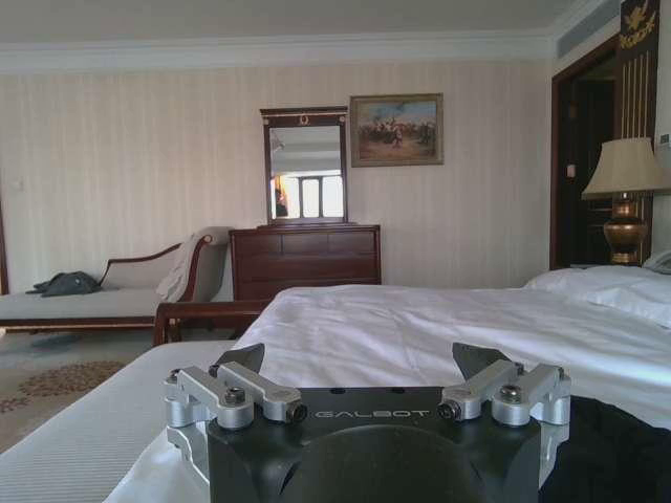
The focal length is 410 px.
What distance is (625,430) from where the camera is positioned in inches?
16.87

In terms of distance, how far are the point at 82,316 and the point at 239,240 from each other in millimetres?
1242

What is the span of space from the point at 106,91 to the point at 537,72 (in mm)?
3756

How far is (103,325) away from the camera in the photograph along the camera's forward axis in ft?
9.71

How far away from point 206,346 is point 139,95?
9.569 ft

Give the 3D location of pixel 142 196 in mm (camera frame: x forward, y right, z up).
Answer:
(3627, -1718, 532)

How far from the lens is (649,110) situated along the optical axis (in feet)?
8.06

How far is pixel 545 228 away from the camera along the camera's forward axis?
367.9cm

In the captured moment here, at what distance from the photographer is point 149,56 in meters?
3.54

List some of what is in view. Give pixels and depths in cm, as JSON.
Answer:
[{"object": "clothes", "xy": [613, 451], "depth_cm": 39.4}]

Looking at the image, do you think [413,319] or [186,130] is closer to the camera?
[413,319]

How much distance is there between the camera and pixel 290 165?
357.9 cm

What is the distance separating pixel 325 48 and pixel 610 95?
2.31 m

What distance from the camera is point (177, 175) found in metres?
3.62

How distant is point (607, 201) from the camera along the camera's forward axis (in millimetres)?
3377

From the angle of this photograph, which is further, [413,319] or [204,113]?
[204,113]

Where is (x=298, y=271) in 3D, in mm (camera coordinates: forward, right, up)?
(3205, -300, -117)

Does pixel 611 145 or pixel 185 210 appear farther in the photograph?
pixel 185 210
